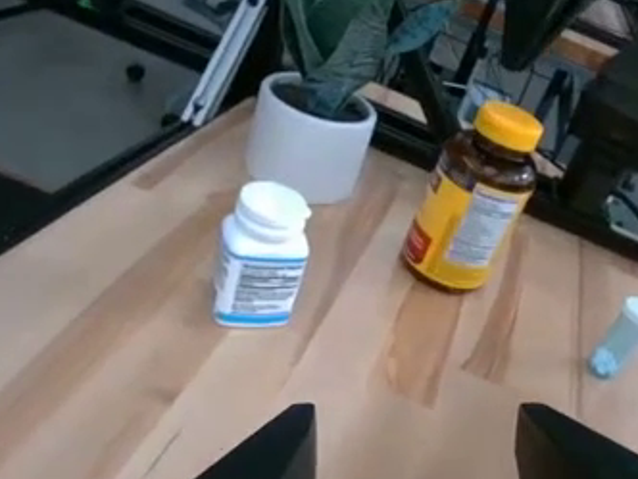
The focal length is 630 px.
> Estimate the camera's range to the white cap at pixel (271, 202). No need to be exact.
Roughly 36 centimeters.
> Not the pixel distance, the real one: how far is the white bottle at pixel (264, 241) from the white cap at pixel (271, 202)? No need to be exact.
Roughly 2 centimeters.
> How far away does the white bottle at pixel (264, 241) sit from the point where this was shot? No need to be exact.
Roughly 36 centimeters.
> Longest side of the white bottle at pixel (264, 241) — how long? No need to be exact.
Roughly 9 centimeters.
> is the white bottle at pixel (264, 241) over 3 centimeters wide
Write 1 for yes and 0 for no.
1
